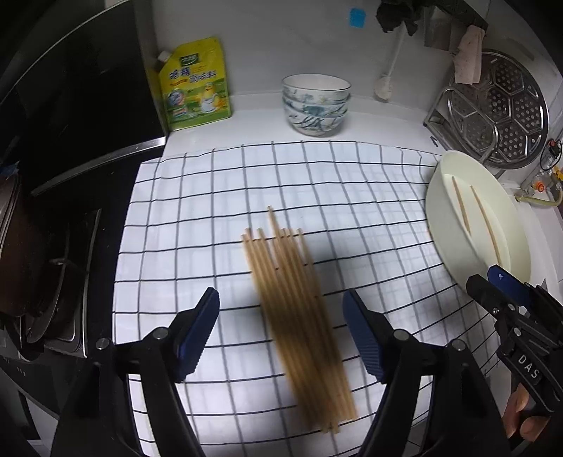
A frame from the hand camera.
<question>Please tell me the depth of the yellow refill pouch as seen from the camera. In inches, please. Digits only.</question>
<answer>12.1</answer>
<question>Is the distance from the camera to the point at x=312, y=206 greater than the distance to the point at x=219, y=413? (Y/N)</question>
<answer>Y.</answer>
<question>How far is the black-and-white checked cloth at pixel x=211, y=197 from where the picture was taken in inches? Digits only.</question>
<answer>11.1</answer>
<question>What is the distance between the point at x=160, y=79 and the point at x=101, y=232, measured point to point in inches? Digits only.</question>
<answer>11.4</answer>
